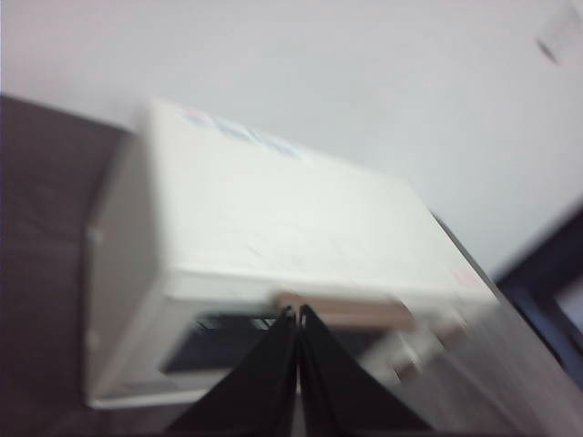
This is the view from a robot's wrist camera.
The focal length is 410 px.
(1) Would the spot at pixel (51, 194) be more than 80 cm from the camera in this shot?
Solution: No
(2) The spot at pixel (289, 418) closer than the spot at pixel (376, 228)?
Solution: Yes
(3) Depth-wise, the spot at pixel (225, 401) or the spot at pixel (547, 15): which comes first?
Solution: The spot at pixel (225, 401)
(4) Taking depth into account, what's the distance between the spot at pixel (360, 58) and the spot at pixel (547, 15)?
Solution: About 42.7 cm
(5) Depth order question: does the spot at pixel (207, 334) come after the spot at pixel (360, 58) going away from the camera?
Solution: No
